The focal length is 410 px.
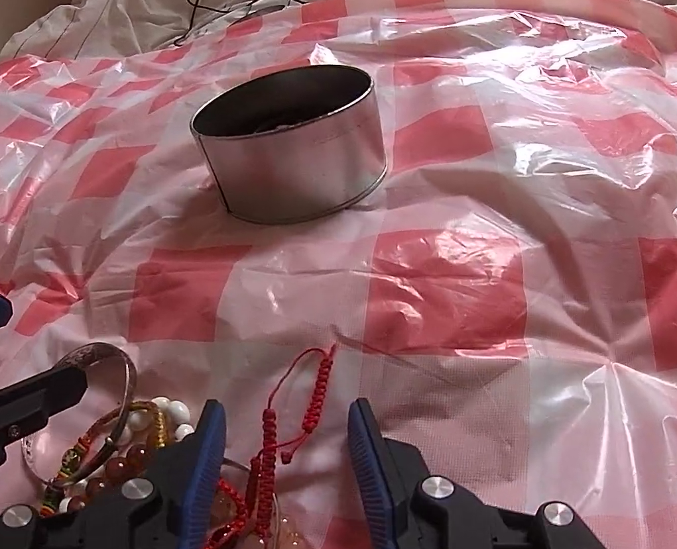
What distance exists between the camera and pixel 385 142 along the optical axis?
23.2 centimetres

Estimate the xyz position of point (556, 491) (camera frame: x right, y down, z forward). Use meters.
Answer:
(0.063, 0.058, 0.090)

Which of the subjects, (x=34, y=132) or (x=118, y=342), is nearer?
(x=118, y=342)

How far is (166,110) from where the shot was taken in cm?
29.5

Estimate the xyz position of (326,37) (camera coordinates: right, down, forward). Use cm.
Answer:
(-0.5, -22.9, 34.5)

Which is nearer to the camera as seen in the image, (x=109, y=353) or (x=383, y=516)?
(x=383, y=516)

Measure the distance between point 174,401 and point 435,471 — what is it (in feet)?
0.33

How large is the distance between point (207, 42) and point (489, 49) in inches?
14.83

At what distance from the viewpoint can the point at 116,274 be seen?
0.19 m

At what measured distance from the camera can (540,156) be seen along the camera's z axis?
0.562 feet

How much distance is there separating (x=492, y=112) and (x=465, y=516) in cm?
21.7

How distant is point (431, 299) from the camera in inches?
5.43

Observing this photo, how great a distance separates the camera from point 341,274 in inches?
5.95

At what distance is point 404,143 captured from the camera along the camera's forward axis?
0.22m

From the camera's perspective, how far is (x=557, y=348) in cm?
12.3

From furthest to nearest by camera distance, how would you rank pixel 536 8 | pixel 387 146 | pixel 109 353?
pixel 536 8 > pixel 387 146 > pixel 109 353

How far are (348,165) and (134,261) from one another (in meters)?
0.12

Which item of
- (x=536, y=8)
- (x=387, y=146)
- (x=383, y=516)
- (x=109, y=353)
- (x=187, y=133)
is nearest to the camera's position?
(x=383, y=516)

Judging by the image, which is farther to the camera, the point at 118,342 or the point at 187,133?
the point at 187,133

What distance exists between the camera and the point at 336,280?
15.0cm

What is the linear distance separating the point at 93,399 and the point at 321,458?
0.11 meters

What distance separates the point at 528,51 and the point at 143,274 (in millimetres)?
342

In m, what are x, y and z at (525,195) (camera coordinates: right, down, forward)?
(0.080, -0.035, 0.159)
